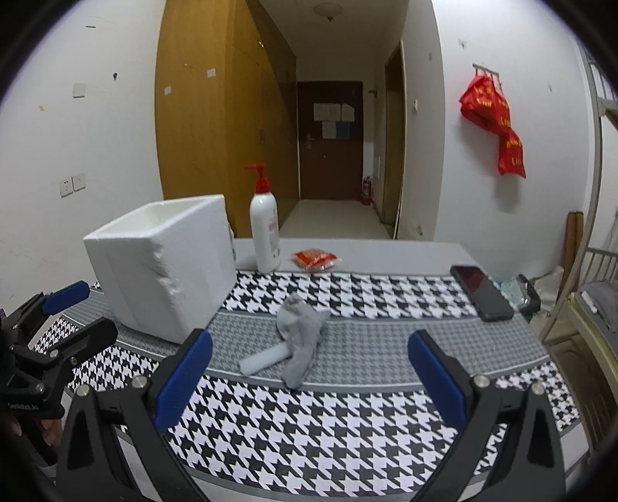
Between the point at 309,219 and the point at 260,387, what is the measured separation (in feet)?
9.548

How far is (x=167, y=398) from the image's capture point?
0.062m

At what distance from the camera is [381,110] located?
249.7 cm

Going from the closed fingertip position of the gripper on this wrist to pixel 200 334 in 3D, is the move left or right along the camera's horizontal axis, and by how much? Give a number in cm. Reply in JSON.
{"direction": "left", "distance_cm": 5.2}

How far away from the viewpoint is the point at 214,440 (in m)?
0.169

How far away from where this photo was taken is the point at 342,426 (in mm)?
189

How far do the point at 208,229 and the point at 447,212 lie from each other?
1330 mm

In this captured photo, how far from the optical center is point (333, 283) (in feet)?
1.351

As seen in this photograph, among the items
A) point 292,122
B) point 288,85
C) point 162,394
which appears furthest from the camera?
point 292,122

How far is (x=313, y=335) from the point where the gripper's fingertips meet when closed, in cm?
12.9

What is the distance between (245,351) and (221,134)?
4.622 feet

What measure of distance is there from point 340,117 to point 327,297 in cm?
373.2

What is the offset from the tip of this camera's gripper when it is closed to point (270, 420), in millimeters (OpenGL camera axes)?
(-40, -121, -67)

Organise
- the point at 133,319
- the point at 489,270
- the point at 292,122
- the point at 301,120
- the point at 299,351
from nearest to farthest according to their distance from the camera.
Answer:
the point at 299,351, the point at 133,319, the point at 489,270, the point at 292,122, the point at 301,120

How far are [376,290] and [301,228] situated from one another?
96.18 inches

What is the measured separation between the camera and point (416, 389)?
0.712 feet

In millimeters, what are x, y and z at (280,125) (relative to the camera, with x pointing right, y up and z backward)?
(-342, 1600, -2417)

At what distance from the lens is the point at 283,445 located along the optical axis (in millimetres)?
172

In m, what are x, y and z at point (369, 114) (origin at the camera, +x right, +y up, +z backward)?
(0.955, 2.357, -3.129)

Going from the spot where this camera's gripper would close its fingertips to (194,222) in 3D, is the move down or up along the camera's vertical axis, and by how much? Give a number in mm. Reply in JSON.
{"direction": "up", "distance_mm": 88}

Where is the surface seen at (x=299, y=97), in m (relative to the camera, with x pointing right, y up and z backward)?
(-0.155, 2.654, -3.136)

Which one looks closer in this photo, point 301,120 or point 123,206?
point 123,206

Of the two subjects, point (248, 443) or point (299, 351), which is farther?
point (299, 351)

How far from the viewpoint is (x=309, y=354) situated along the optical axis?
244 millimetres

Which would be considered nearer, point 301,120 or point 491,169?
point 491,169

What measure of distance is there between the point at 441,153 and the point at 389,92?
166.2cm

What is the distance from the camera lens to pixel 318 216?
3.192 m
